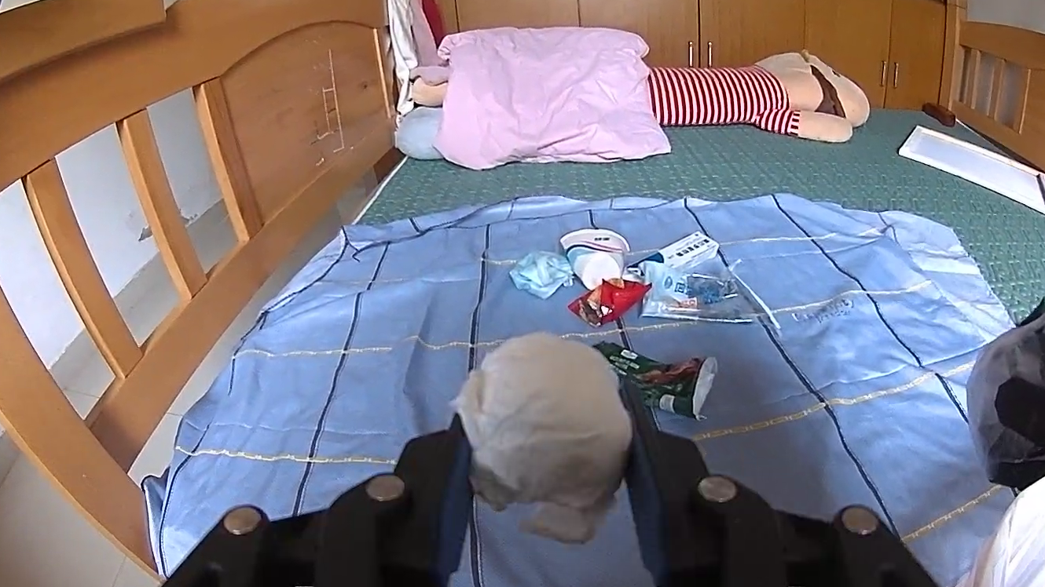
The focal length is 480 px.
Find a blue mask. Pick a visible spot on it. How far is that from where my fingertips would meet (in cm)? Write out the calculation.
Where the fingertips would meet: at (548, 406), depth ~ 13.1 cm
Blue mask: at (541, 272), depth ~ 58.7 cm
Ahead = object depth - fingertip depth = 58.7 - 13.1 = 45.6 cm
Right of the fingertips ~ -0.9 cm
Down from the fingertips ~ -4.4 cm
Total distance = sqrt(ahead**2 + right**2 + down**2) = sqrt(45.6**2 + (-0.9)**2 + (-4.4)**2) = 45.8 cm
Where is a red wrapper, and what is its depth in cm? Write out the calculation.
Position in the image: (608, 301)
Opposite edges: (582, 318), (641, 281)
Apparent size = sqrt((641 - 582)**2 + (318 - 281)**2) = 70 px
Physical size ~ 8.0 cm
Depth = focal length * physical size / apparent size = 480 * 8.0 / 70 = 54.9 cm
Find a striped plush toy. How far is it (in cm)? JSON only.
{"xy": [757, 100], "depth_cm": 112.7}
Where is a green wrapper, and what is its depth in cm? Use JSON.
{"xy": [655, 378], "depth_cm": 42.4}
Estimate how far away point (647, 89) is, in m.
1.101
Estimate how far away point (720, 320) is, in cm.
52.7
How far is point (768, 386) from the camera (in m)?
0.437
